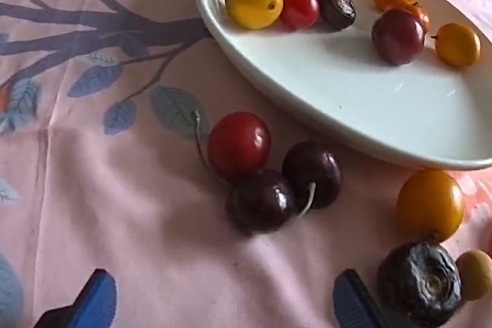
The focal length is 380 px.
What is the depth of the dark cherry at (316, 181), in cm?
17.1
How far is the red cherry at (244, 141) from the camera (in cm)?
17.0
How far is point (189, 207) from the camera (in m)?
0.165
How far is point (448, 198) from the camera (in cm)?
15.2
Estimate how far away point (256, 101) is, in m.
0.209
